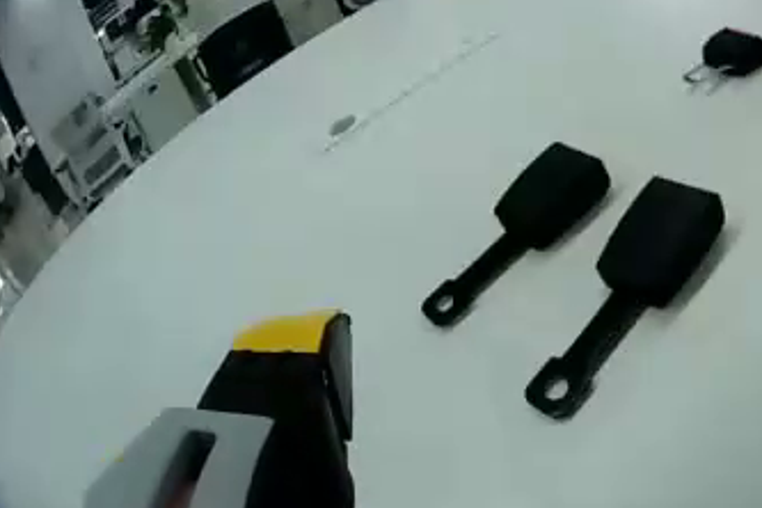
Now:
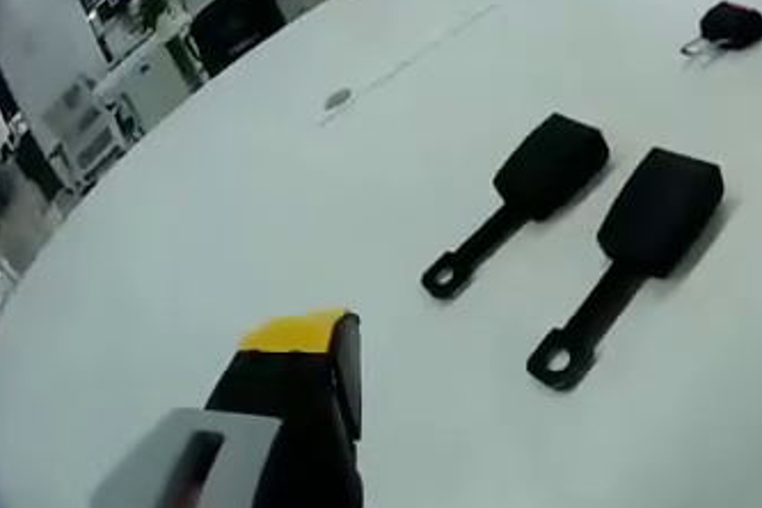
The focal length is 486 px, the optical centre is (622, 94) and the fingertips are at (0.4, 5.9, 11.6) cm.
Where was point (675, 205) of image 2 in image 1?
[675, 234]
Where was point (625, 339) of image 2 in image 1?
[624, 369]
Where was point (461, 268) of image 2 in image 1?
[461, 296]
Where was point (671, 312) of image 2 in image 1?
[671, 342]
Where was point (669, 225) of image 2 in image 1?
[669, 254]
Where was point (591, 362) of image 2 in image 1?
[589, 391]
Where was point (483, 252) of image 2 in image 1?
[484, 281]
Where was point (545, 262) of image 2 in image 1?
[545, 290]
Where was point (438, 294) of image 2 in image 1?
[438, 321]
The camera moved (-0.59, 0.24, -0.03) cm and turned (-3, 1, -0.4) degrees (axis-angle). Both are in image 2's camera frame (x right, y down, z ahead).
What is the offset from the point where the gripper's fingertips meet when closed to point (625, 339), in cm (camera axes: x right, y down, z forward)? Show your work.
Same point in image 1: (624, 369)
Lens distortion: too large to triangulate
Estimated depth ~ 23.1 cm
Right of the camera ~ 0.2 cm
Down from the camera ~ 12.8 cm
Offset = (right, down, depth) - fingertips = (0.2, 12.8, 23.1) - (0.4, 5.9, 11.6) = (-0.2, 6.9, 11.5) cm
Would closing now pinch that exact spot? no
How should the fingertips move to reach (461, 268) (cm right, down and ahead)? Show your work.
Same point in image 1: (461, 296)
Lens distortion: too large to triangulate
Estimated depth ~ 28.0 cm
Right of the camera ~ -10.2 cm
Down from the camera ~ 11.0 cm
Offset = (right, down, depth) - fingertips = (-10.2, 11.0, 28.0) - (0.4, 5.9, 11.6) = (-10.6, 5.1, 16.4) cm
Would closing now pinch that exact spot? no
